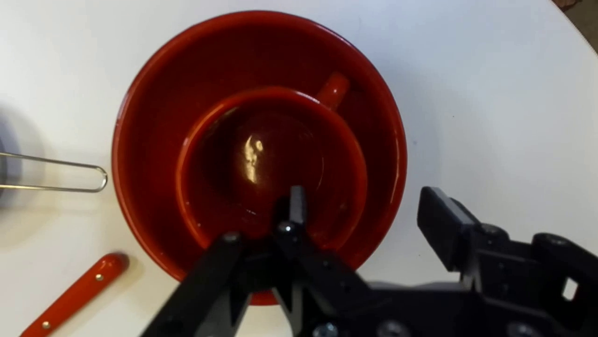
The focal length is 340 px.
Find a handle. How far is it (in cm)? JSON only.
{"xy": [110, 266], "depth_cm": 23.5}
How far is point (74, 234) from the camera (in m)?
0.243
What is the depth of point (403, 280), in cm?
26.2
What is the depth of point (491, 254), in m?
0.103
